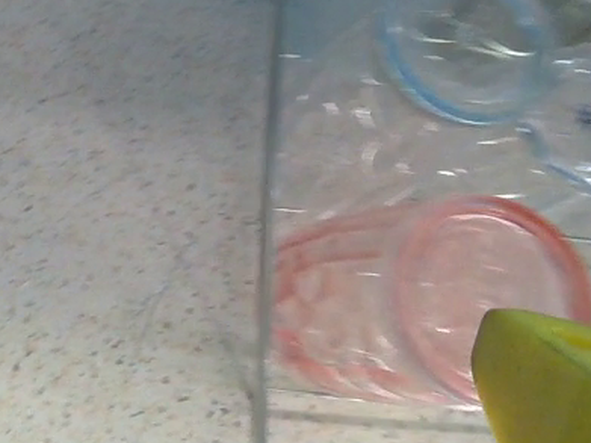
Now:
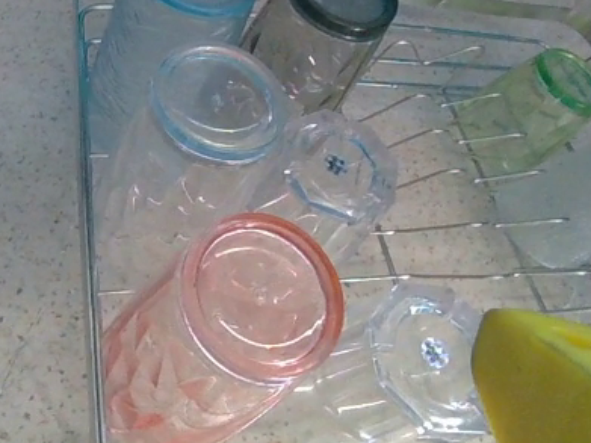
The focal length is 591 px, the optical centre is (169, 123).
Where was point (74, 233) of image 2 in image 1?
[251, 134]
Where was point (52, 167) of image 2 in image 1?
[233, 57]
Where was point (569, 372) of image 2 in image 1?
on the gripper
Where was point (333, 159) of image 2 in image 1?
out of view
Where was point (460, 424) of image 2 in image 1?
out of view
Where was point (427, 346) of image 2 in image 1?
out of view
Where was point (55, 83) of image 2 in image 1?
out of view
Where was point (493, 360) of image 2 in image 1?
on the gripper
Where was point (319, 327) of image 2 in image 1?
hidden
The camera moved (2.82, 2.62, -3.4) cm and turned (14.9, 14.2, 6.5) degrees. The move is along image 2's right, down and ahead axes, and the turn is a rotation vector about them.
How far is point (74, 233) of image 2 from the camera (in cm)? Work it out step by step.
Match in image 1: (251, 134)
Lens distortion: small
With the camera's turn undone = (251, 134) rotated by (-14.9, -14.2, -6.5) degrees = (113, 291)
Parallax in y = 291 - 233 = 58 px
Pixels from centre = 291 - 123 = 168 px
Depth = (focal length * move down - pixels from centre * move ahead) / parallax = (591 * 2.62 - 168 * (-3.4)) / 58 = (1548.42 - (-571.2)) / 58 = 2119.62 / 58 = 36.5 cm
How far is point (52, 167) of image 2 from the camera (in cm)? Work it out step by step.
Match in image 1: (233, 57)
Lens distortion: small
With the camera's turn undone = (233, 57) rotated by (-14.9, -14.2, -6.5) degrees = (86, 214)
Parallax in y = 214 - 167 = 47 px
Pixels from centre = 214 - 123 = 91 px
Depth = (focal length * move down - pixels from centre * move ahead) / parallax = (591 * 2.62 - 91 * (-3.4)) / 47 = (1548.42 - (-309.4)) / 47 = 1857.82 / 47 = 39.5 cm
